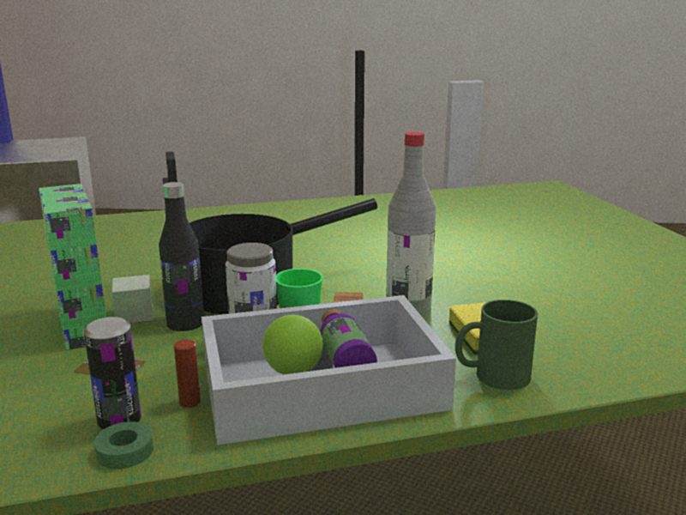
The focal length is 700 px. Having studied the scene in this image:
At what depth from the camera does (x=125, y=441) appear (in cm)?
83.2

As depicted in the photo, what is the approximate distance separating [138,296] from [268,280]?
0.249m

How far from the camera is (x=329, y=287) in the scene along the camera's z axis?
1.270 m

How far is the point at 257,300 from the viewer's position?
3.317 feet

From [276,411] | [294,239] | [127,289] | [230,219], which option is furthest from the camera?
[294,239]

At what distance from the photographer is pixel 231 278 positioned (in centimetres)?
100.7

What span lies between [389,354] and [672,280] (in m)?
0.617

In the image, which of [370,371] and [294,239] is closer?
[370,371]

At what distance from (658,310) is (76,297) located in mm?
936

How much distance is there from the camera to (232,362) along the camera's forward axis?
1006mm

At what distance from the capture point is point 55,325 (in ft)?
3.700

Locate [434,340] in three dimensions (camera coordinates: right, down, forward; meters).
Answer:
(0.120, 0.109, 0.917)

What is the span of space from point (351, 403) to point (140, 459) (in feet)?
0.832

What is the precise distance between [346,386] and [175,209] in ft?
1.316

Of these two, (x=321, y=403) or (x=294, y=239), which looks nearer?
(x=321, y=403)

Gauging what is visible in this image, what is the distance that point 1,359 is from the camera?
1025 mm

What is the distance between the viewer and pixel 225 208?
174.2 centimetres

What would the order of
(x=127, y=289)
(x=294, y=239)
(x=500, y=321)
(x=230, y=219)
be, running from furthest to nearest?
(x=294, y=239), (x=230, y=219), (x=127, y=289), (x=500, y=321)

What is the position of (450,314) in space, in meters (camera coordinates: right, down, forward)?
(0.173, 0.091, 1.121)

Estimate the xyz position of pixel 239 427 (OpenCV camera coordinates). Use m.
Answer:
(-0.123, 0.201, 0.829)

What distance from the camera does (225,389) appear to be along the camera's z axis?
2.647 feet

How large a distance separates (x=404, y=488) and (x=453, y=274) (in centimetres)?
85.6

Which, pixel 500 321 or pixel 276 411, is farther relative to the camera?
pixel 500 321
